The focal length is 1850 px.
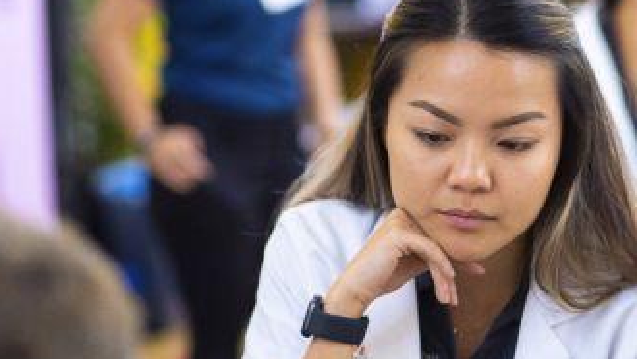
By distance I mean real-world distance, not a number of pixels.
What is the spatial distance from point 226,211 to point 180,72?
398mm

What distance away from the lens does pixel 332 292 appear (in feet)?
6.97

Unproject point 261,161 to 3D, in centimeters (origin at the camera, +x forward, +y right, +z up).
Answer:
(444, -14, 4)

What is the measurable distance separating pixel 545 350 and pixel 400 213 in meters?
0.24

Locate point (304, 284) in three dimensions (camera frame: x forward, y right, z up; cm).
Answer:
(226, -2, -13)

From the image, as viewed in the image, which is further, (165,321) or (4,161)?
(165,321)

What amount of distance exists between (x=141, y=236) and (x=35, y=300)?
6629 mm

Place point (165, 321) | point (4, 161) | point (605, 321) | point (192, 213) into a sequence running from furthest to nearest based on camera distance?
point (165, 321), point (4, 161), point (192, 213), point (605, 321)

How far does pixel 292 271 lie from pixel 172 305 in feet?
17.9

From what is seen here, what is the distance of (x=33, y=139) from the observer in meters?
5.52

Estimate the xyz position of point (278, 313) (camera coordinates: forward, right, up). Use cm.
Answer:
(226, -5, -16)

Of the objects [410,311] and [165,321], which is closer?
[410,311]

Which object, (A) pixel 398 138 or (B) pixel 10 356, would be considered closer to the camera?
(B) pixel 10 356

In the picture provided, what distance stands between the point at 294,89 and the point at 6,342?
3556 millimetres

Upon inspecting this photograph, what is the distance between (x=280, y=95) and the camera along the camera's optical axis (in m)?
4.49

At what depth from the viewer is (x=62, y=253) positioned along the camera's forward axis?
109 centimetres

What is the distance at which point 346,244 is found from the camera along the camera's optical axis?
2303mm

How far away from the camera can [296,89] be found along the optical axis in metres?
4.59

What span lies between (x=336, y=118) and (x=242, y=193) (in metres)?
0.52

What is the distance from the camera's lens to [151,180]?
14.5ft

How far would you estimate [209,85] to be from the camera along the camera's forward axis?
14.6ft

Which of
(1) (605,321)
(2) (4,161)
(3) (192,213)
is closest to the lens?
(1) (605,321)

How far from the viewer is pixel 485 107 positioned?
217 centimetres
